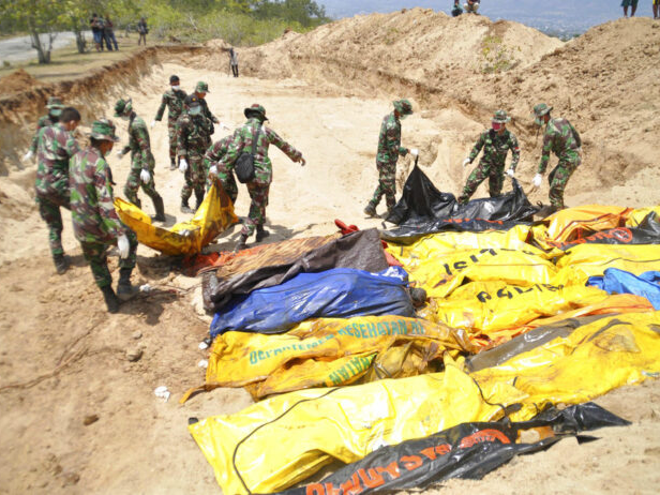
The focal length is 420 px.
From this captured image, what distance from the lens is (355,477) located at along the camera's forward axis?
2213 millimetres

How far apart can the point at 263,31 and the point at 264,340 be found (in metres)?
26.8

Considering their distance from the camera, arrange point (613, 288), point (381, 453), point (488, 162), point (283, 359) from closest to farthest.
1. point (381, 453)
2. point (283, 359)
3. point (613, 288)
4. point (488, 162)

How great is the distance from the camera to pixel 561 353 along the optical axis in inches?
121

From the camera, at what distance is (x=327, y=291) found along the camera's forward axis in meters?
3.65

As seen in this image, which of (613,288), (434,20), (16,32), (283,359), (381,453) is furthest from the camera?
(16,32)

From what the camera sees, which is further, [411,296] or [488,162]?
[488,162]

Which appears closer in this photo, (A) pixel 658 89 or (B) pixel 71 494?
(B) pixel 71 494

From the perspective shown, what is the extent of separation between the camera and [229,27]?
25.1 meters

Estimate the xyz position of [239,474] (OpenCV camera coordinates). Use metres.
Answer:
(-0.49, 1.24, 2.29)

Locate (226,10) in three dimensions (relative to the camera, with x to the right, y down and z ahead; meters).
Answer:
(-7.72, -17.74, 31.44)

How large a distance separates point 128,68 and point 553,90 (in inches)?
483

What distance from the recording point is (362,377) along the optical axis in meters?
3.02

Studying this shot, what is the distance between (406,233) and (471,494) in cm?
347

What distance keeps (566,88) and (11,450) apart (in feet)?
33.1

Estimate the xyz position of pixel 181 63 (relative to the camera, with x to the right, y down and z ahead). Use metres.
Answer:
(-7.15, -8.86, 20.29)

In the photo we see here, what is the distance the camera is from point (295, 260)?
4.20 m

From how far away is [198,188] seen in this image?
252 inches

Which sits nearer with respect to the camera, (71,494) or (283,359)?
(71,494)

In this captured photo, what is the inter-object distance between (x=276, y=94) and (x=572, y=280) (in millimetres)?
12114

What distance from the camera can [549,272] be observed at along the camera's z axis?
13.8 feet

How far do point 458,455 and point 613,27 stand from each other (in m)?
10.5

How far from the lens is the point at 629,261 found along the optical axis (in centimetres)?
411
